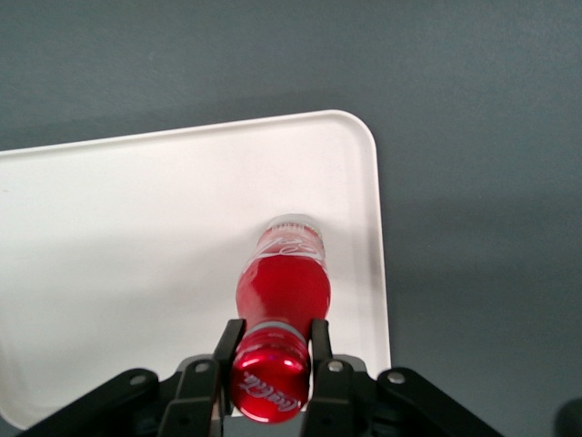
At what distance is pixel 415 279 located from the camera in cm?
31.2

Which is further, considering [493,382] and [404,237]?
[493,382]

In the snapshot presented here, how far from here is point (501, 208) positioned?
0.977 feet

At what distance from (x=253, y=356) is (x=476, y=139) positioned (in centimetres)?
25.9

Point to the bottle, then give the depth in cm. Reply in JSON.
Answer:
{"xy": [280, 299], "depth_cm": 16.6}

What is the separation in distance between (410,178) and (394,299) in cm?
10.9

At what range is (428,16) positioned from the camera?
0.27 m

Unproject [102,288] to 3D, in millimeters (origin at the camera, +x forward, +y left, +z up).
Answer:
(315, 174, -62)

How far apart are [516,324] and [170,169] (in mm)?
339

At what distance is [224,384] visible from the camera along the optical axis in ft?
0.39

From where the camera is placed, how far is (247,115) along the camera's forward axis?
0.935 ft

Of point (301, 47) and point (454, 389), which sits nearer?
point (301, 47)

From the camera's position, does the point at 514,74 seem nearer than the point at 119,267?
Yes

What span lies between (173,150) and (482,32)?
10.38 inches

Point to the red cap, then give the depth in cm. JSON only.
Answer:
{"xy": [269, 381], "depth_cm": 12.3}

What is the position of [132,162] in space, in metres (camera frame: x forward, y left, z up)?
(0.292, 0.136, 0.047)

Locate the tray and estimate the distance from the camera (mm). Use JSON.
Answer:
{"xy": [135, 274], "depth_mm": 311}

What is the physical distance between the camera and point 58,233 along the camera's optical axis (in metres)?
0.30

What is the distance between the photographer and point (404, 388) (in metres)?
0.10

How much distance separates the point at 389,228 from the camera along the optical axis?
303mm
